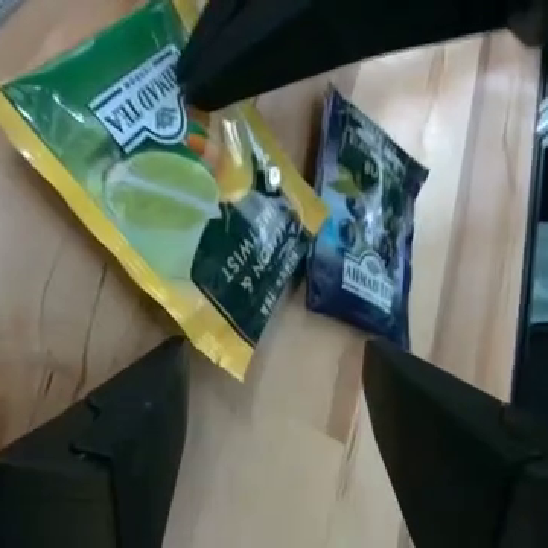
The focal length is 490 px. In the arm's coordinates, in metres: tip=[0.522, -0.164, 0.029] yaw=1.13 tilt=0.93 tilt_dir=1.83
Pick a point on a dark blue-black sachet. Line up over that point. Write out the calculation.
Dark blue-black sachet: pixel (370, 229)
Going straight down, the gripper lands at: (250, 364)
Error right in the picture ≈ 0.053 m
Error up in the picture ≈ 0.044 m
Picture right, in the arm's axes = (cos(yaw), sin(yaw)) = (cos(1.13), sin(1.13)) = (0.427, 0.904)
Picture up, in the arm's axes = (-sin(yaw), cos(yaw)) = (-0.904, 0.427)
Move = error right · picture right + error up · picture up = 0.053 · (0.427, 0.904) + 0.044 · (-0.904, 0.427) = (-0.017, 0.067) m
Target = tip + move = (0.522, -0.164) + (-0.017, 0.067) = (0.505, -0.097) m
Length of the move = √((-0.017)² + 0.067²) = 0.069 m
Lined up already (within 0.02 m)? 0.069 ≥ 0.02, so no
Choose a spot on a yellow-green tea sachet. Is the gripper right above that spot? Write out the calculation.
Yellow-green tea sachet: pixel (163, 198)
Going straight down, the gripper lands at: (250, 364)
Error right in the picture ≈ -0.026 m
Error up in the picture ≈ 0.035 m
Picture right, in the arm's axes = (cos(yaw), sin(yaw)) = (cos(1.13), sin(1.13)) = (0.427, 0.904)
Picture up, in the arm's axes = (-sin(yaw), cos(yaw)) = (-0.904, 0.427)
Move = error right · picture right + error up · picture up = -0.026 · (0.427, 0.904) + 0.035 · (-0.904, 0.427) = (-0.043, -0.009) m
Target = tip + move = (0.522, -0.164) + (-0.043, -0.009) = (0.479, -0.173) m
Length of the move = √((-0.043)² + (-0.009)²) = 0.044 m
Lined up (within 0.02 m)? 0.044 ≥ 0.02, so no
